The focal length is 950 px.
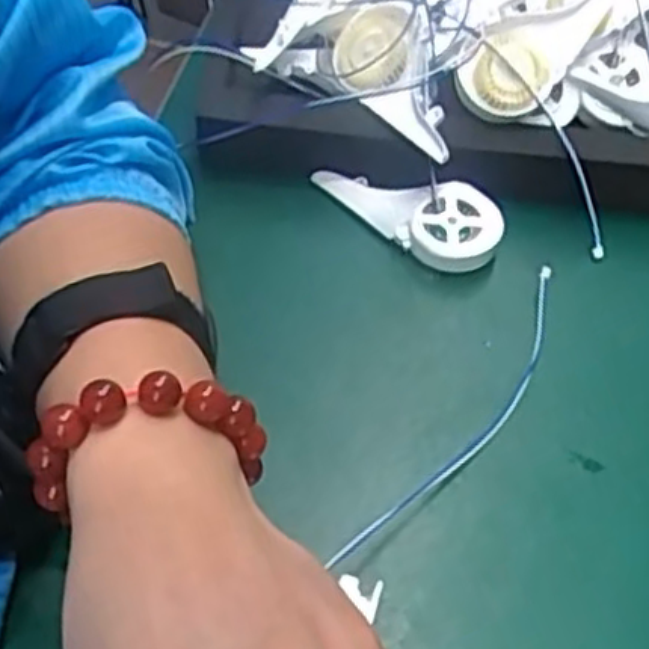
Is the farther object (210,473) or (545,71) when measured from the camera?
(545,71)

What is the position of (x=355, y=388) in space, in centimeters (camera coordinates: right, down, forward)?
(1.3, 2.7, 40.7)

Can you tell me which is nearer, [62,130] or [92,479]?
[92,479]

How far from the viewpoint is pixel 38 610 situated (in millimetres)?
348

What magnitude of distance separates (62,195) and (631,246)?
0.259m

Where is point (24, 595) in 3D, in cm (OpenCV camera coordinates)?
(-11.1, 10.0, 34.9)

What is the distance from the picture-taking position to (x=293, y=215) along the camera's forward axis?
0.466 m

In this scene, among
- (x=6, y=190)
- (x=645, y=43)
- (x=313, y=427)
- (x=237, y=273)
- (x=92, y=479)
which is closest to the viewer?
(x=92, y=479)

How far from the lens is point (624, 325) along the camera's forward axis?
1.419 feet

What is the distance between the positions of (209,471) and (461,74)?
0.802 ft

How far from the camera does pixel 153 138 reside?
1.288 ft

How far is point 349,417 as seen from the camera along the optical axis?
39.7 cm

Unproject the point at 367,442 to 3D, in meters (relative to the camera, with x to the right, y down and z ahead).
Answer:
(0.018, 0.049, 0.389)

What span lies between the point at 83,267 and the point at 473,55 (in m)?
0.208

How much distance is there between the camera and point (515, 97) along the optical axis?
449 millimetres

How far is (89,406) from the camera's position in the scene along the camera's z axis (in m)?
0.289

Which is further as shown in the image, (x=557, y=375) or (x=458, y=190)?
(x=458, y=190)

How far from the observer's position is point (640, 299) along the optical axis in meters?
0.441

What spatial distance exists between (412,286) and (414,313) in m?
0.016

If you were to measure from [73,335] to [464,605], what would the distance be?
173mm

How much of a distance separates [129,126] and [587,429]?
0.736ft

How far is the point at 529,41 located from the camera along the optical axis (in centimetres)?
45.0

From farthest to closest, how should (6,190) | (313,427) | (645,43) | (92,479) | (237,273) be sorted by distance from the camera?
(645,43) → (237,273) → (313,427) → (6,190) → (92,479)
